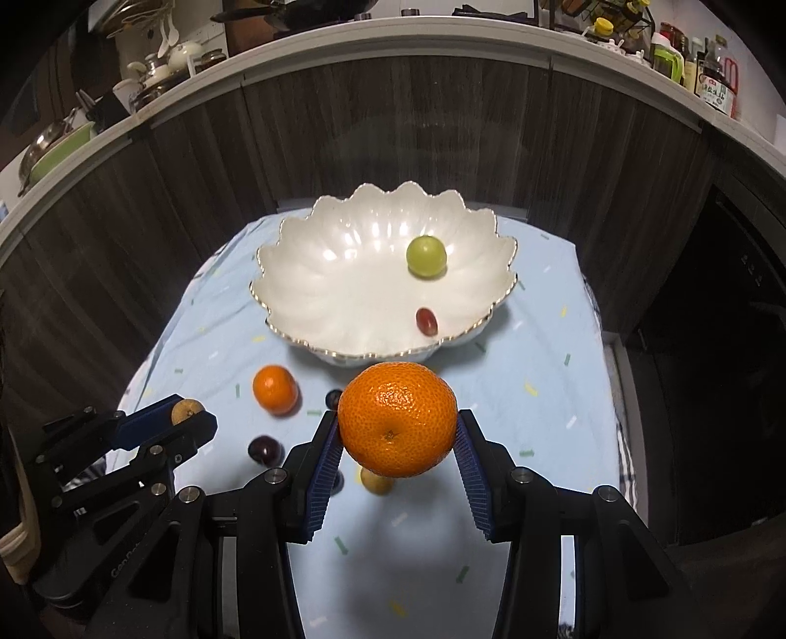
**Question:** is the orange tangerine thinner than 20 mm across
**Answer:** No.

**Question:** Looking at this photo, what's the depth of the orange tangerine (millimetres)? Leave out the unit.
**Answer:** 101

